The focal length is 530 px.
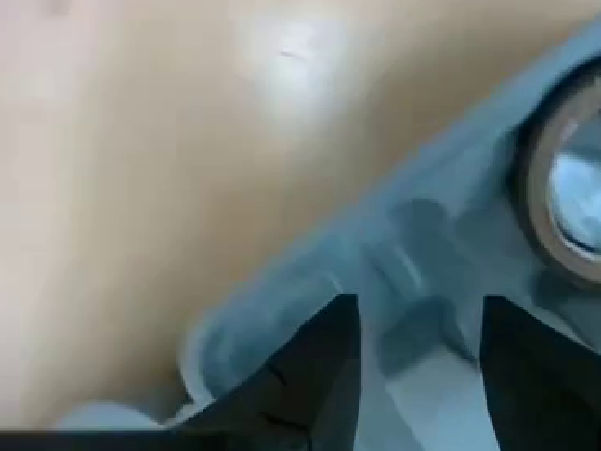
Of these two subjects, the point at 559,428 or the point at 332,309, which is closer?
the point at 559,428

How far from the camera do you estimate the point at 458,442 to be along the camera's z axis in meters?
0.115

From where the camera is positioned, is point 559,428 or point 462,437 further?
point 462,437

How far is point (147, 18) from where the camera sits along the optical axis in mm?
117

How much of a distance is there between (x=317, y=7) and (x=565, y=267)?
71 millimetres

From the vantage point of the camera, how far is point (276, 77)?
0.114m

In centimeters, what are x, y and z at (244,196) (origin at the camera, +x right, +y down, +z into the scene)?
(-1.2, -0.6, 12.1)

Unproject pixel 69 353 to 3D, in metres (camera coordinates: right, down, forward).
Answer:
(-0.055, 0.031, 0.138)

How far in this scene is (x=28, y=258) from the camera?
0.134 meters

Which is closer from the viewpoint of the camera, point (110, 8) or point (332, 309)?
point (332, 309)

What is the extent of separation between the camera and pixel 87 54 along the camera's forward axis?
0.121m

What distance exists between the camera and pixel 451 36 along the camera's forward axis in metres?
0.106

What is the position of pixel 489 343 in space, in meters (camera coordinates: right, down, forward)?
(0.034, 0.021, 0.091)

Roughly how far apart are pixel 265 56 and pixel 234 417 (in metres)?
0.077

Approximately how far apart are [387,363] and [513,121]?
0.056 metres

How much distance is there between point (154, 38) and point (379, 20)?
1.86 inches

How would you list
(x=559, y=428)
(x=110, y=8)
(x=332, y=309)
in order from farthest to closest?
1. (x=110, y=8)
2. (x=332, y=309)
3. (x=559, y=428)

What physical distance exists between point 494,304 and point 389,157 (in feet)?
0.126

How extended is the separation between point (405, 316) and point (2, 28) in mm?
104

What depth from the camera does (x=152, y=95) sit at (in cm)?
12.0

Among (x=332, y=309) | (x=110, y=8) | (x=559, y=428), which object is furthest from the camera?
(x=110, y=8)

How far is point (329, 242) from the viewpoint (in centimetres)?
10.4

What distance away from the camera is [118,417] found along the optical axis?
0.132 metres
